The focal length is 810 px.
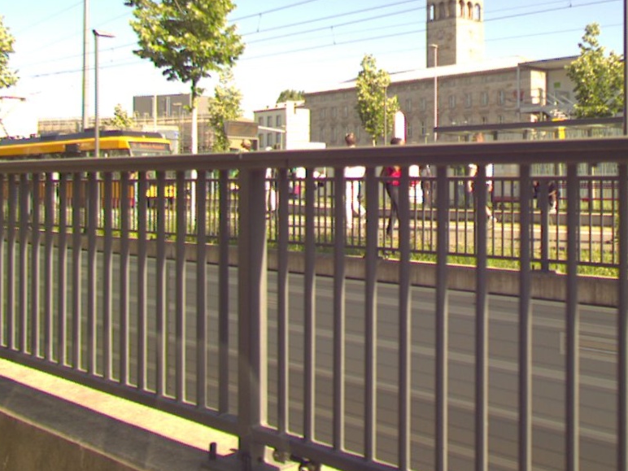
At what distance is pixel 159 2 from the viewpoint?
49.7ft

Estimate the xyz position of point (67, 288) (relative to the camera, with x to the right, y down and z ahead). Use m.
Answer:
(-4.43, 0.90, 15.45)

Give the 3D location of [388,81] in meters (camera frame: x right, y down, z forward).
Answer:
(3.04, -6.06, 32.44)

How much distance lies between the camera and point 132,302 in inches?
547

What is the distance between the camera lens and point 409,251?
9.92 m

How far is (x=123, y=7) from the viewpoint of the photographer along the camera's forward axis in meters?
15.2

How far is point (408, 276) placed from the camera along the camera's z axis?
31.2ft

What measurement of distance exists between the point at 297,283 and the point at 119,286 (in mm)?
4516

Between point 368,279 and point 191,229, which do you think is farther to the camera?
point 191,229

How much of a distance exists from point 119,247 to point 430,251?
18.7 feet

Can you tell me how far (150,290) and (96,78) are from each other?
8.67m

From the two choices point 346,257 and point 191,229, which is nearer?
point 346,257

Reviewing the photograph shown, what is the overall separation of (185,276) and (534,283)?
626 centimetres

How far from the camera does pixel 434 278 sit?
9.23 metres

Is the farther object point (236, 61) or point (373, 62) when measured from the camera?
point (373, 62)

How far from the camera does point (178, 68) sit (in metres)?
15.2

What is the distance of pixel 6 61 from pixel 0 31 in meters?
0.95

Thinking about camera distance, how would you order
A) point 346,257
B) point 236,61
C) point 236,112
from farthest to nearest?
point 236,112 → point 236,61 → point 346,257

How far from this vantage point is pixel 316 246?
10894mm

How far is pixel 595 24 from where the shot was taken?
82.7 feet

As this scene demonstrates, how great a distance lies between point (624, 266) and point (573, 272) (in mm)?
1192

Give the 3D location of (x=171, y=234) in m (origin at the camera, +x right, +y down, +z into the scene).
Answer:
(-2.28, -0.04, 13.55)

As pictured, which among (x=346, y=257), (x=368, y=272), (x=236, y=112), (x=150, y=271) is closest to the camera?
(x=368, y=272)
